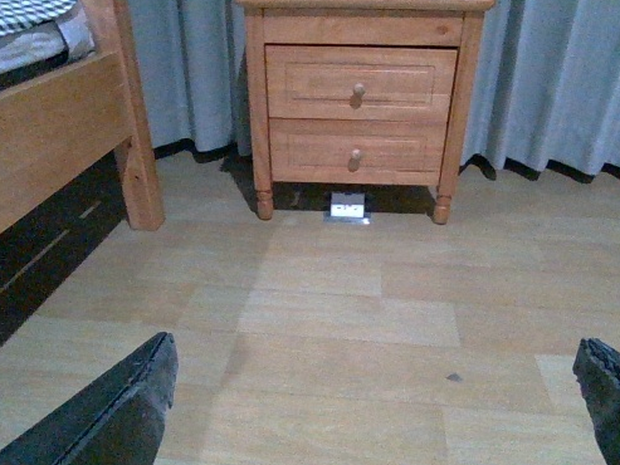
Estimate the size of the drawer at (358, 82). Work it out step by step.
Real span ≈ 37.2 cm
Endpoints: (267, 80), (452, 86)
Span in the image = √((452 − 267)² + (86 − 80)²) = 185 px
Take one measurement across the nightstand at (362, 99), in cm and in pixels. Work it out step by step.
Real span ≈ 44.5 cm
Endpoints: (249, 97), (468, 102)
Span in the image = √((468 − 249)² + (102 − 97)²) = 219 px
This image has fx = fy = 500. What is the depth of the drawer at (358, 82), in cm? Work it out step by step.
Distance from the camera = focal length × real span / span in the image = 500 × 37.2 / 185 = 100.5 cm
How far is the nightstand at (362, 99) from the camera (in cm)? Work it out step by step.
Distance from the camera = focal length × real span / span in the image = 500 × 44.5 / 219 = 101.6 cm
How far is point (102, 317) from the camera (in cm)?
89.3
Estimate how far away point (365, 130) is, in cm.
105.9
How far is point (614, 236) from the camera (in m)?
1.170
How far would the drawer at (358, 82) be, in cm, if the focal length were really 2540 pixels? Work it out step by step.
Distance from the camera = focal length × real span / span in the image = 2540 × 37.2 / 185 = 510.7 cm
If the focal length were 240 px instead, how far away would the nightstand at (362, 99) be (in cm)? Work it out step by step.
Distance from the camera = focal length × real span / span in the image = 240 × 44.5 / 219 = 48.8 cm
